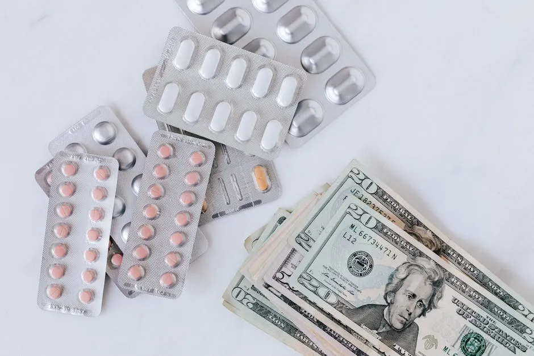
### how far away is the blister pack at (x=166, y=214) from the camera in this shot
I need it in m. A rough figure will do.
0.48 m.

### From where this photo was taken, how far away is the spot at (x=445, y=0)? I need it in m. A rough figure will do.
0.49 m.

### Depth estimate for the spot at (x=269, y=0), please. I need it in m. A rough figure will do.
0.48 m.

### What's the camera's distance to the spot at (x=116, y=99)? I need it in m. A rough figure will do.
0.49 m.

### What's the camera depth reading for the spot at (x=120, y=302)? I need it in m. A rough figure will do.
0.49 m.

